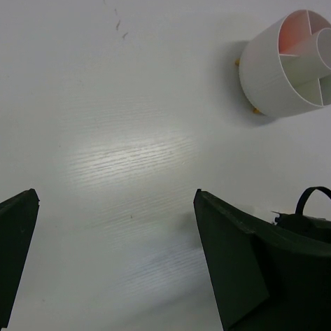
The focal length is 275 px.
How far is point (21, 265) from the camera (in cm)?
12.8
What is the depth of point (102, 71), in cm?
37.8
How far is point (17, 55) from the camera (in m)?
0.342
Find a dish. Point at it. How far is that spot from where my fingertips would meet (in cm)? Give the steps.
Where the fingertips would meet: at (114, 197), depth ≈ 14.9 cm
Dish: at (271, 79), depth ≈ 39.9 cm
Forward = object depth - fingertip depth = 39.9 - 14.9 = 25.0 cm
Right of the fingertips ≈ 21.9 cm
Down from the fingertips ≈ -14.2 cm
Total distance = √(forward² + right² + down²) = √(25.0² + 21.9² + (-14.2)²) = 36.1 cm
